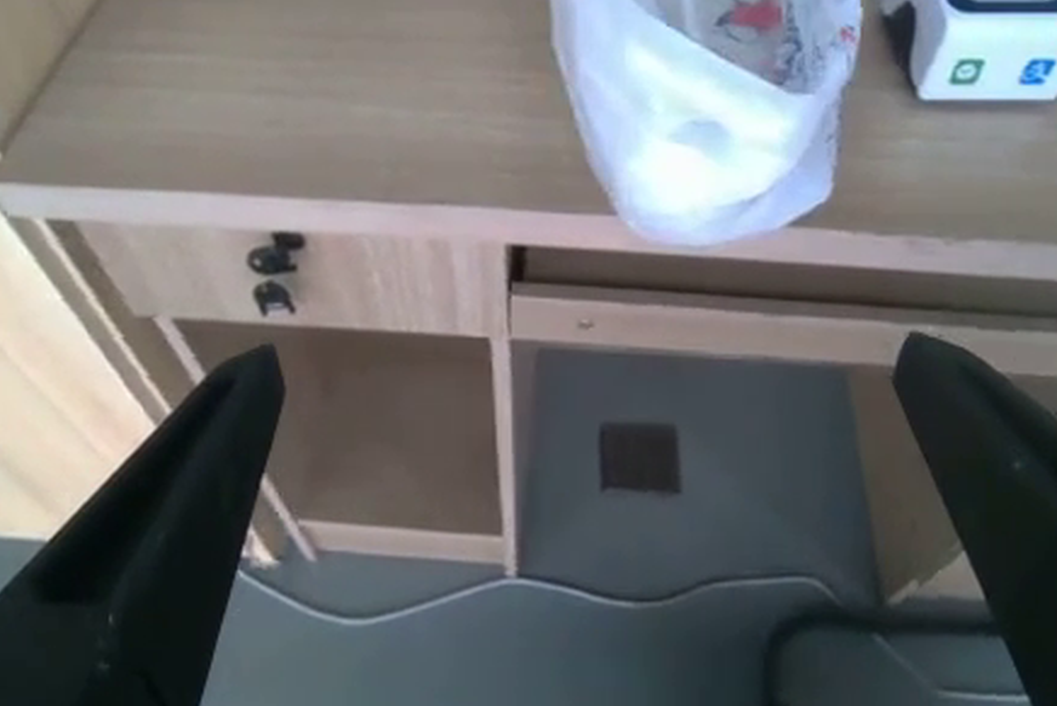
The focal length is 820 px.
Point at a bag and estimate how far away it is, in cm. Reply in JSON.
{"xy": [706, 71], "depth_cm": 38.0}
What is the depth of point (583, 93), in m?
0.438
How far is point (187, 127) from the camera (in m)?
0.525
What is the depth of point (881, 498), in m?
1.118
